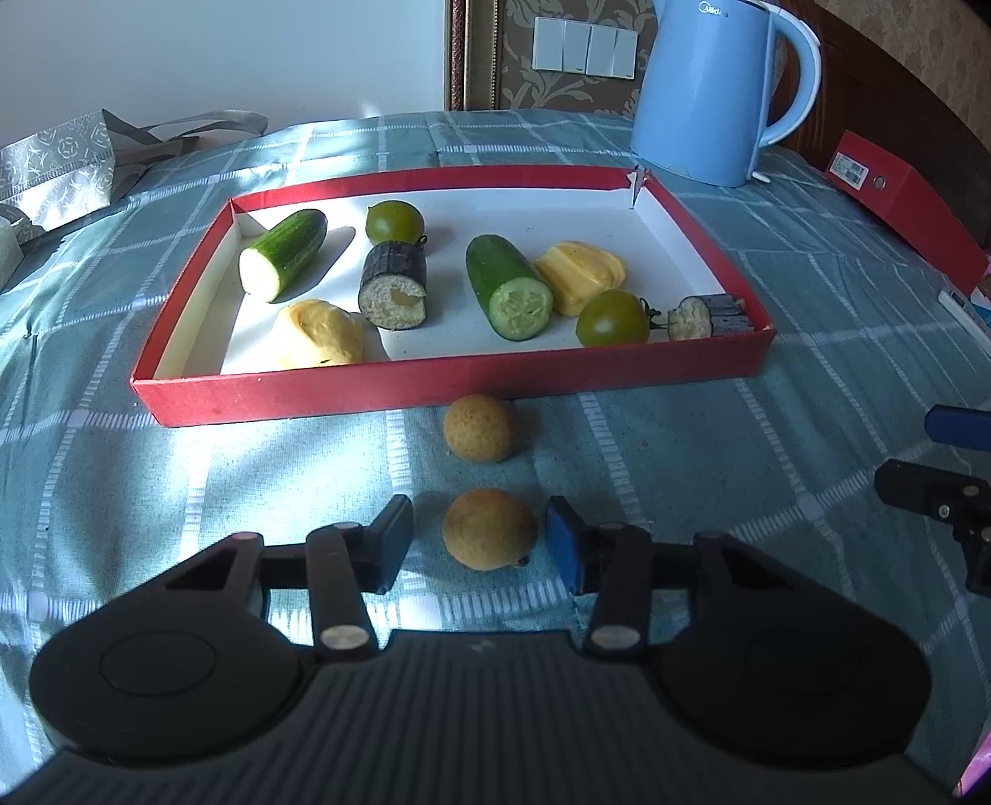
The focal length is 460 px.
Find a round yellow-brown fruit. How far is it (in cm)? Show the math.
Position in the image: (490, 529)
Edge pixels: (450, 506), (526, 556)
Span in pixels = sqrt((526 - 450)**2 + (556 - 506)**2) = 91 px
True span ~ 3.0 cm
Depth = focal length * true span / span in pixels = 460 * 3.0 / 91 = 15.2 cm
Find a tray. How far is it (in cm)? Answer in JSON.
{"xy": [466, 359], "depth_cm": 17.8}
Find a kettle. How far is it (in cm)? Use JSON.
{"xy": [700, 121], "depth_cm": 38.5}
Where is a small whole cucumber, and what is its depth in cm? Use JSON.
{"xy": [270, 264], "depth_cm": 22.7}
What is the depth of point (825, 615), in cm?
5.4
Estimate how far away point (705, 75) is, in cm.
35.2
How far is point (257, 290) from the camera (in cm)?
23.9
